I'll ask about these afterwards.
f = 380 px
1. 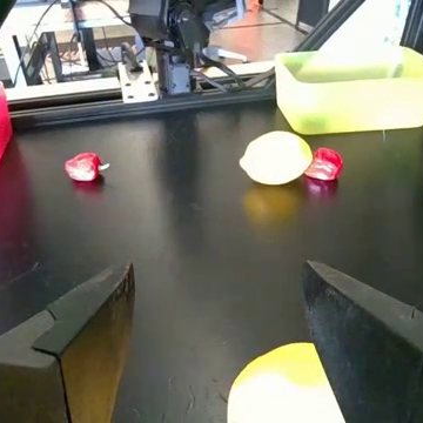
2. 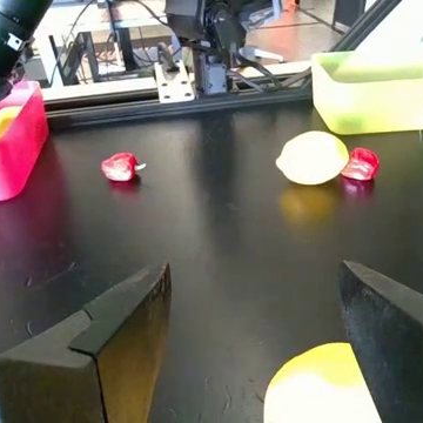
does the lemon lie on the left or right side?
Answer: right
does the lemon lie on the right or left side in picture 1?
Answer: right
